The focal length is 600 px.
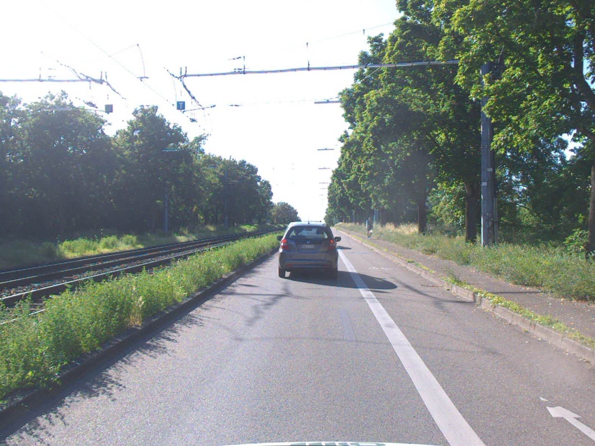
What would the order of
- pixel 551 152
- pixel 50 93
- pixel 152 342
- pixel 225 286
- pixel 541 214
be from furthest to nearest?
pixel 50 93
pixel 551 152
pixel 541 214
pixel 225 286
pixel 152 342

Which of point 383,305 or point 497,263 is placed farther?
point 497,263

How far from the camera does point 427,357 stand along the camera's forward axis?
23.0 ft

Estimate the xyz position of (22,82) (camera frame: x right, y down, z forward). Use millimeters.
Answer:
(-10980, -5356, 24135)

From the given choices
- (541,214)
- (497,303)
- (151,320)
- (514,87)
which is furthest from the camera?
(541,214)

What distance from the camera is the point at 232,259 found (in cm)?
1775

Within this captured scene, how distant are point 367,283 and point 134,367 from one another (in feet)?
31.6

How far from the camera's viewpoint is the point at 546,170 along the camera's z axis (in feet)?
120

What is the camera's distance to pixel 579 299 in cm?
1087

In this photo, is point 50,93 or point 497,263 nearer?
point 497,263

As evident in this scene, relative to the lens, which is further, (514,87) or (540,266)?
(514,87)

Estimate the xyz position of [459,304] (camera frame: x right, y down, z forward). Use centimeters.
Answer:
(314, 150, 1162)

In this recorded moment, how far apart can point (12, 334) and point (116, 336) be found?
1.51m

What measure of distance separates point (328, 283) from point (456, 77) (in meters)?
5.95

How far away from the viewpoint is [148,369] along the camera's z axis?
6311 millimetres

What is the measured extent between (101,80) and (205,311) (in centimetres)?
1638

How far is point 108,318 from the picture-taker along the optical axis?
7.73 meters

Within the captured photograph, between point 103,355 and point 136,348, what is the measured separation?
87 cm

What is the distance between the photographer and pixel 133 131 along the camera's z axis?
67.6 metres

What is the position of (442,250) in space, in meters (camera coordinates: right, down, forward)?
(5.84, 1.05, 24.12)

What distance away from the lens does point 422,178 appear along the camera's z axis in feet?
120

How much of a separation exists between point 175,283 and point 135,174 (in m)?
53.8

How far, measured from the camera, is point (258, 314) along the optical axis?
999 cm
